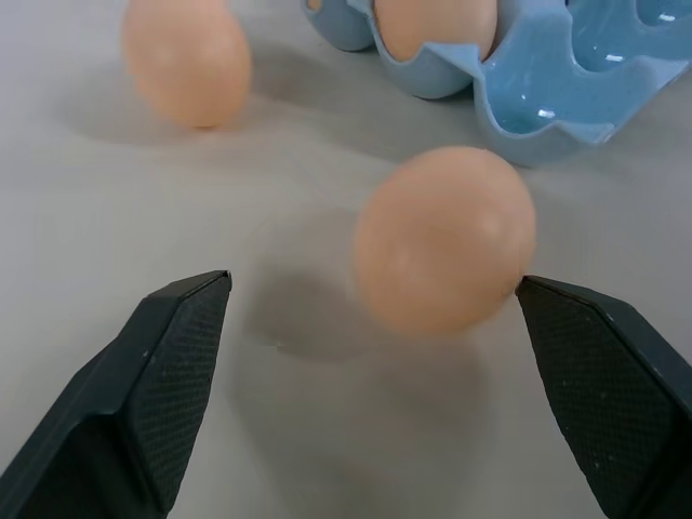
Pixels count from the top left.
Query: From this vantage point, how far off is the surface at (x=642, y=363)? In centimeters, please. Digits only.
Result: 6.2
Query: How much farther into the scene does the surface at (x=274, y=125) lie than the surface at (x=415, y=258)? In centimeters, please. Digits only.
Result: 6.7
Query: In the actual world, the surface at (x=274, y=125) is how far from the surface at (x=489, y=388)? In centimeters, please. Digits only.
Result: 11.3
